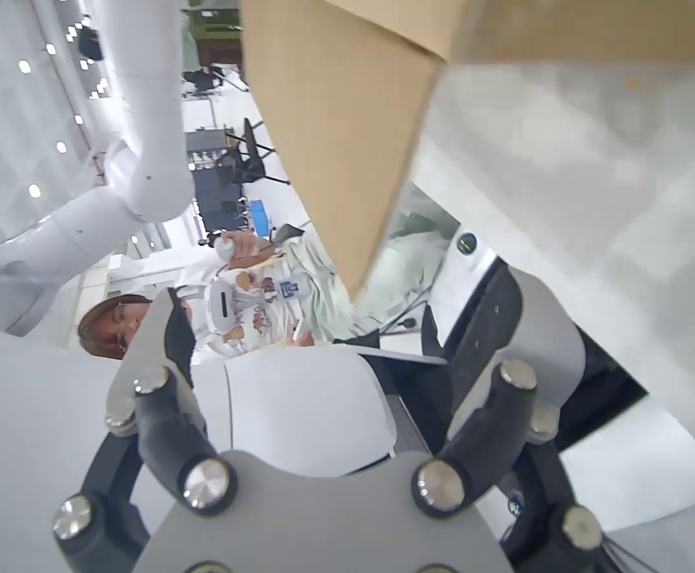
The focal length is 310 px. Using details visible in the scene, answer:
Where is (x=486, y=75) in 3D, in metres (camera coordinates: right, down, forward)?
(0.115, -0.175, 0.239)

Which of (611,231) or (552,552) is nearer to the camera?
(552,552)

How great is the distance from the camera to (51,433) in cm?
24.4

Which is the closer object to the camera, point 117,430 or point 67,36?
point 117,430

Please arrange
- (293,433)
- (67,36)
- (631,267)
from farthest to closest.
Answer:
(67,36) → (293,433) → (631,267)

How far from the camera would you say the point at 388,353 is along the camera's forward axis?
0.585 m

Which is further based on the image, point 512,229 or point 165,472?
point 512,229

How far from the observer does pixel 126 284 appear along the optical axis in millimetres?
5035

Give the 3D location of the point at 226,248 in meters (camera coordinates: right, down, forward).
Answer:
(-0.377, -0.117, 0.920)

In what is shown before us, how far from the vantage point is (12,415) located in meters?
0.232

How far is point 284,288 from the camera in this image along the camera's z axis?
36.86 inches

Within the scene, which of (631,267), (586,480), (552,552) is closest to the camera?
(552,552)

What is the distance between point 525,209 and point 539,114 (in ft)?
0.231

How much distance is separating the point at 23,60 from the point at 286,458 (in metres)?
7.011

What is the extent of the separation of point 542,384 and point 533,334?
13mm

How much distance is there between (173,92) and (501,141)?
1.213ft

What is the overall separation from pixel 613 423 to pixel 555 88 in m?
0.498

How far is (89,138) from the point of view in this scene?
526.4 cm

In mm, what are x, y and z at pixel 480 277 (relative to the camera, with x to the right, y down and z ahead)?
(265, -20, 620)

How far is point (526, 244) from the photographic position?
25.3cm

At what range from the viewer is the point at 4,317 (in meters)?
0.363

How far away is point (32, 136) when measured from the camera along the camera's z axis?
4.059m

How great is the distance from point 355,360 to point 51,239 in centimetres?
45.2
